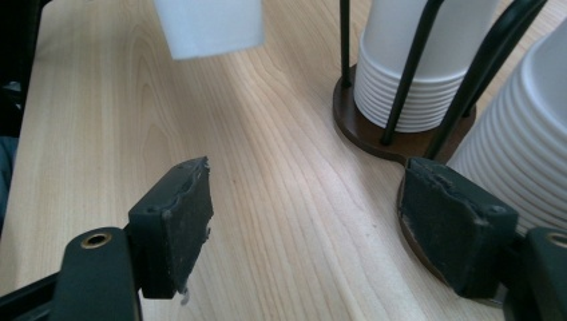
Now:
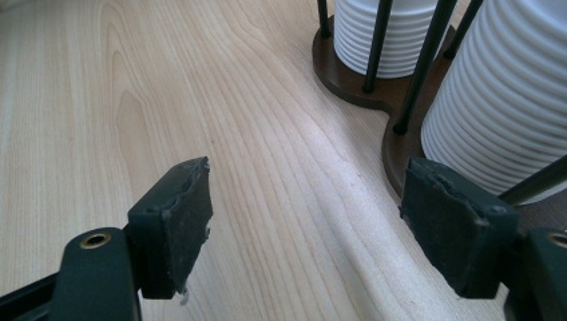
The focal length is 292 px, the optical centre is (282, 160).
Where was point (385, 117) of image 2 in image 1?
[401, 169]
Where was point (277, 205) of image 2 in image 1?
[294, 250]
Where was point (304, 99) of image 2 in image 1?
[323, 145]
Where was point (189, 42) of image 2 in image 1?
[215, 80]
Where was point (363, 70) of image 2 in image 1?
[381, 123]
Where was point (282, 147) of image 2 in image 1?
[301, 192]
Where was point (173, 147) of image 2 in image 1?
hidden
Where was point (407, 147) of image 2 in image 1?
hidden
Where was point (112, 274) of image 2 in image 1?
on the gripper
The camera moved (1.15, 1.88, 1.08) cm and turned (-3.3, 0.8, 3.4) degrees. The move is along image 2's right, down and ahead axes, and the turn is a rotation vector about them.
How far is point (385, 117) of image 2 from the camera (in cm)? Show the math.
Same point in image 1: (401, 169)
Lens distortion: small
Corrected for the turn = (401, 169) rotated by (3.3, -0.8, -3.4) degrees = (396, 145)
Shift in y = 145 - 117 = 28 px
Pixels from centre = 145 - 160 = -15 px
Depth = (focal length × move down - pixels from centre × move ahead) / shift = (292 × 1.88 - (-15) × 1.08) / 28 = (548.96 - (-16.2)) / 28 = 565.16 / 28 = 20.2 cm
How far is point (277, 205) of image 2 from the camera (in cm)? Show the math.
Same point in image 1: (294, 250)
Lens distortion: small
Corrected for the turn = (294, 250) rotated by (3.3, -0.8, -3.4) degrees = (294, 231)
Shift in y = 231 - 205 = 26 px
Pixels from centre = 231 - 160 = 71 px
Depth = (focal length × move down - pixels from centre × move ahead) / shift = (292 × 1.88 - 71 × 1.08) / 26 = (548.96 - 76.68) / 26 = 472.28 / 26 = 18.2 cm
